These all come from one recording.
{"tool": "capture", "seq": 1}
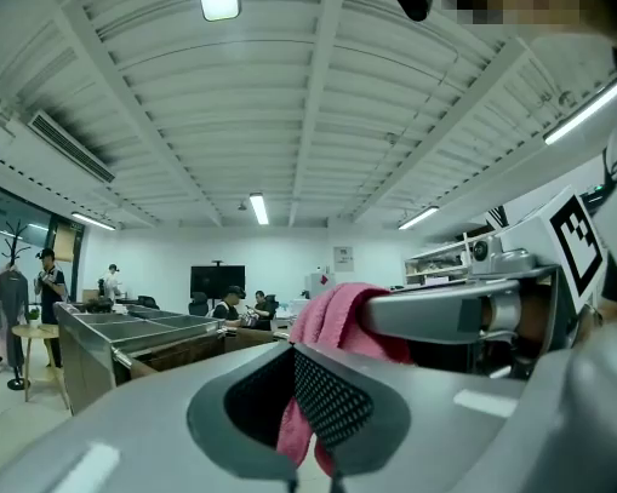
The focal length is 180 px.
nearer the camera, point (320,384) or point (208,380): point (208,380)
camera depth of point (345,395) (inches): 2.4
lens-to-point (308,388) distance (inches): 3.3
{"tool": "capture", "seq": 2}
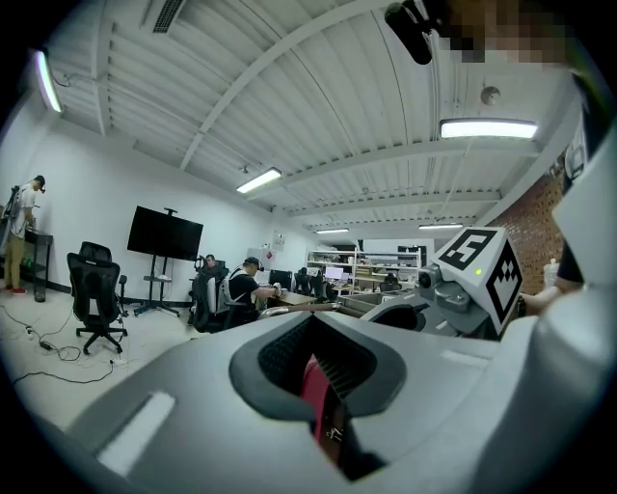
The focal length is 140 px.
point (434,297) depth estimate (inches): 4.9
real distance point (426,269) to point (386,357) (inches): 5.5
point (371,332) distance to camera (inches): 2.7
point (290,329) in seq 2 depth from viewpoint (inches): 3.1
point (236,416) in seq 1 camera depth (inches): 2.1
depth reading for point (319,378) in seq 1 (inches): 3.0
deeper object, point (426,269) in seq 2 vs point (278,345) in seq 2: point (426,269) in seq 2
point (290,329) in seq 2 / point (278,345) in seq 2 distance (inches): 0.5
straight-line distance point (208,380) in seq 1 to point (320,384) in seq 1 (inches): 2.0
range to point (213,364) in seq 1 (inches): 2.7
